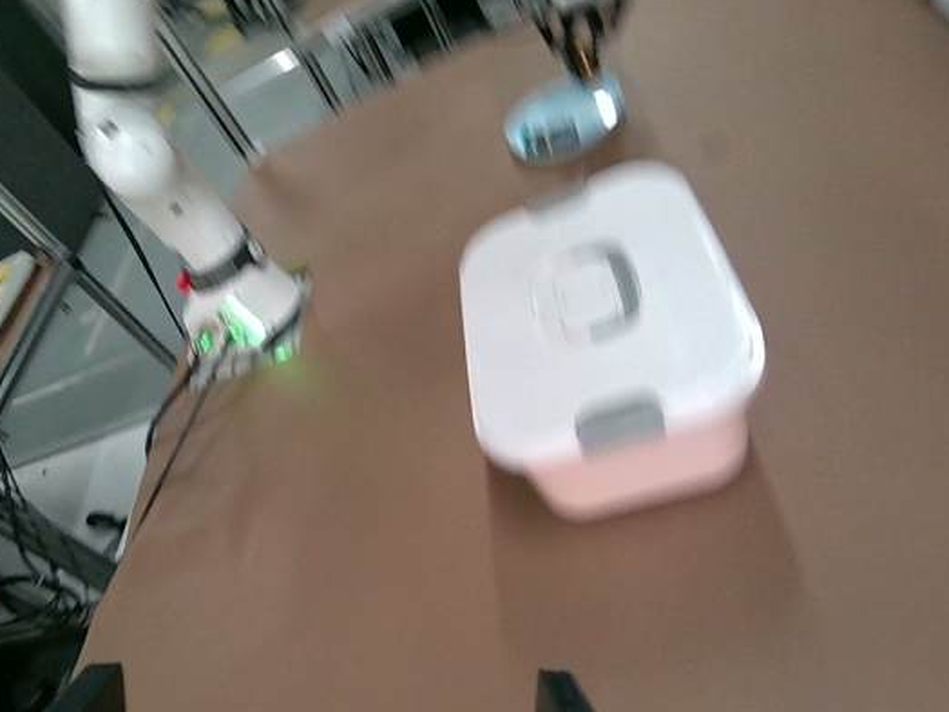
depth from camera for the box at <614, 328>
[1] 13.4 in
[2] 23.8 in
2

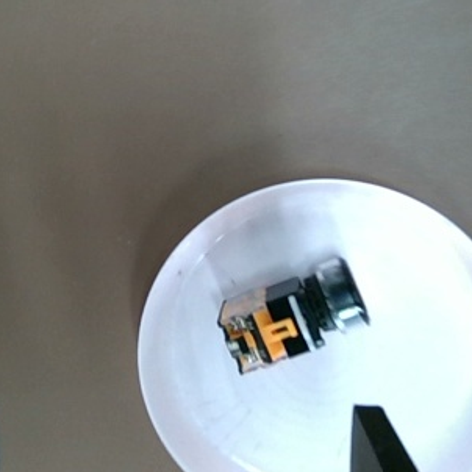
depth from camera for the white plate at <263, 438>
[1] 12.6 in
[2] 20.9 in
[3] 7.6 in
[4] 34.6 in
1

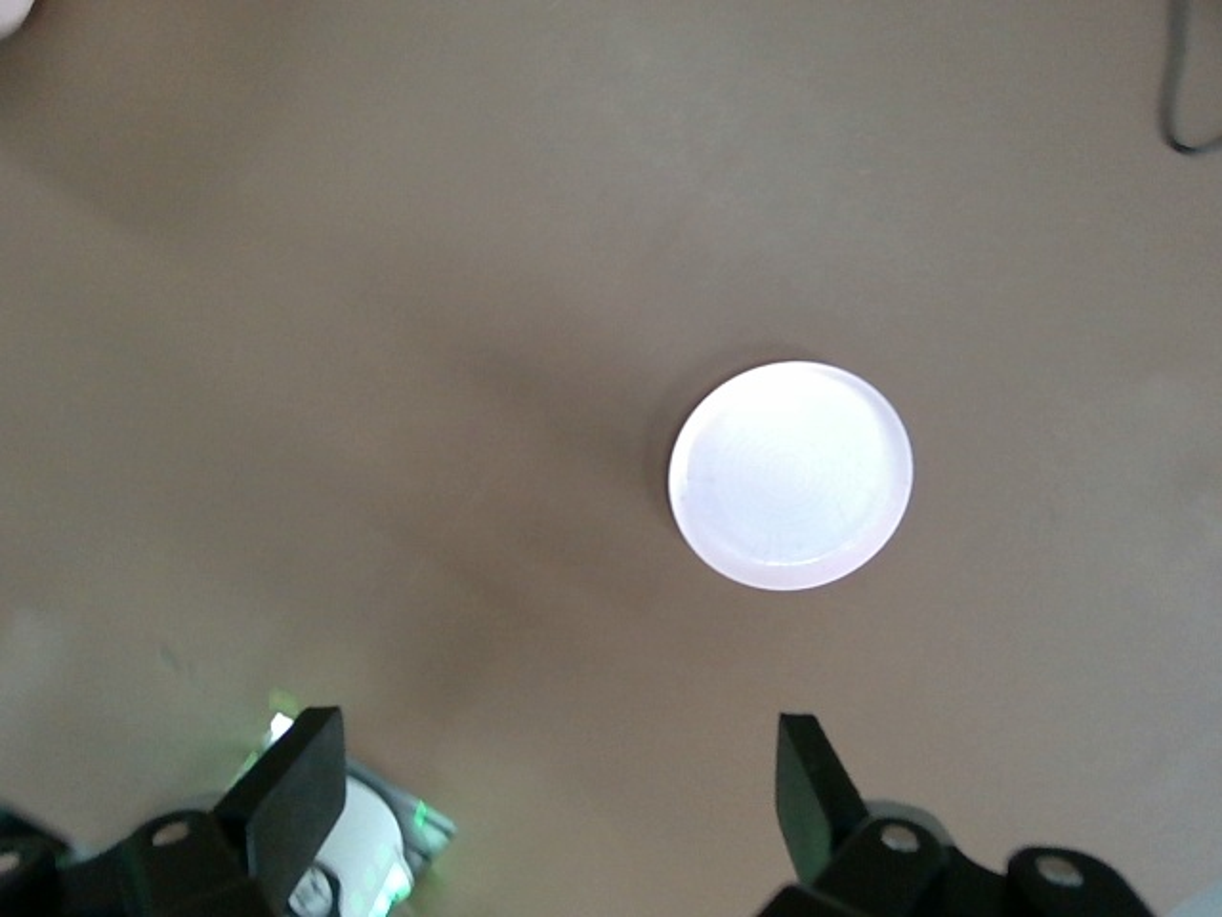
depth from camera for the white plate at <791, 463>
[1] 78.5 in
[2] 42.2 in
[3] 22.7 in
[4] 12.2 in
3

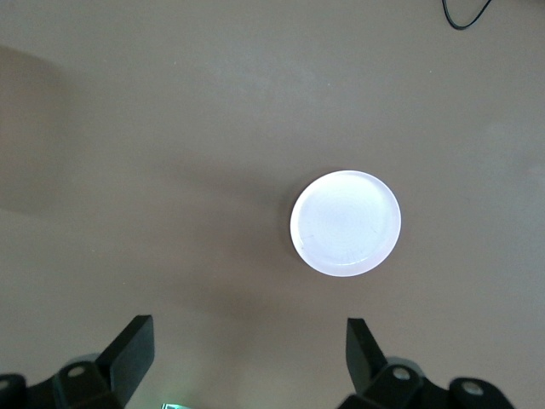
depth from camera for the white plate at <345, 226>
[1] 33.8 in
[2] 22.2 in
2

